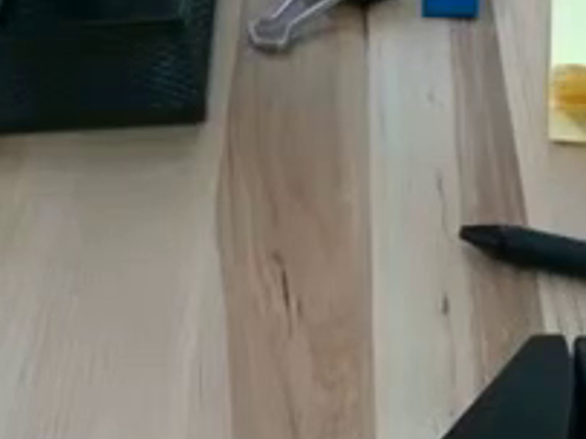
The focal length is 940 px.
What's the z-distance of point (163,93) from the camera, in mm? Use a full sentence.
The distance from the camera to point (163,93) is 297mm.
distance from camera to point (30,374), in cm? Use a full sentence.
Point (30,374) sits 24.8cm from the camera.
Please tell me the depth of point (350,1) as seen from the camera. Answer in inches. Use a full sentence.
The estimated depth of point (350,1) from the camera is 13.2in.
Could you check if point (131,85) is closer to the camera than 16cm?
Nope.
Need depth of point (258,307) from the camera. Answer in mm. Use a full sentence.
The distance between the lens and point (258,307) is 252mm.
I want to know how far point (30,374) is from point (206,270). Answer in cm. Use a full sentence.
The Euclidean distance from point (30,374) to point (206,270) measures 4.9cm.
